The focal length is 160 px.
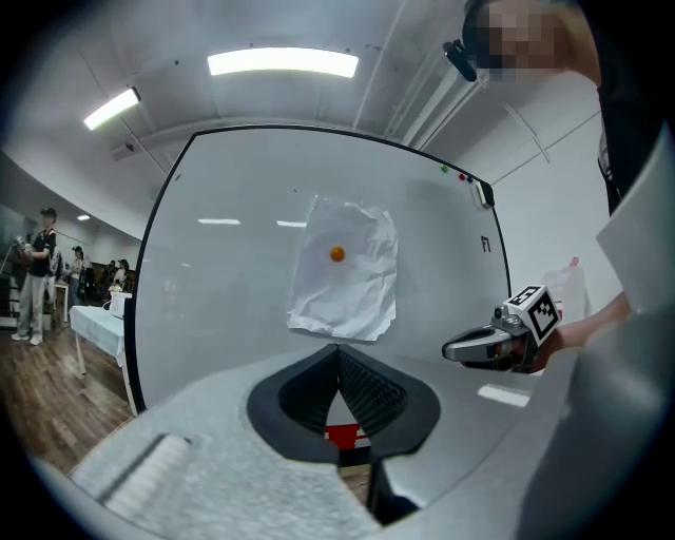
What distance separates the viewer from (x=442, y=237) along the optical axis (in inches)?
15.84

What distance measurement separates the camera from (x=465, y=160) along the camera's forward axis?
1171 millimetres

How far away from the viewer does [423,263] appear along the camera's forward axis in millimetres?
375

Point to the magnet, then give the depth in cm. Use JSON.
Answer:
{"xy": [336, 252], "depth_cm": 33.6}

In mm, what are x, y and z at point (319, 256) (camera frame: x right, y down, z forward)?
(-38, -24, 334)

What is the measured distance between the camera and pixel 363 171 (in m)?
0.402

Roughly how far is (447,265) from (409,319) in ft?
0.628

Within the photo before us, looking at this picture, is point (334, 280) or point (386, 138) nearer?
point (334, 280)

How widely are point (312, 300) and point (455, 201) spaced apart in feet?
1.806

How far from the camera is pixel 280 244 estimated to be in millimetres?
328

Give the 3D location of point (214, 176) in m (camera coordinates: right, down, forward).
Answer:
(-0.333, -0.249, 0.334)

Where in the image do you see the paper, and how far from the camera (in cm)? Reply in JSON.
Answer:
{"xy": [346, 271], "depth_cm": 33.3}

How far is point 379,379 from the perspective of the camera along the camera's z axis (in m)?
0.067

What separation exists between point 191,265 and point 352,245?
0.374 metres

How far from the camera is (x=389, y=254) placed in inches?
13.42

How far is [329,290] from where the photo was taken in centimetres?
31.8

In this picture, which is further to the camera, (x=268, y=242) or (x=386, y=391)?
(x=268, y=242)

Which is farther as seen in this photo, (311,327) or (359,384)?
(311,327)

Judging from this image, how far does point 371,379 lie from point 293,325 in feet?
0.782
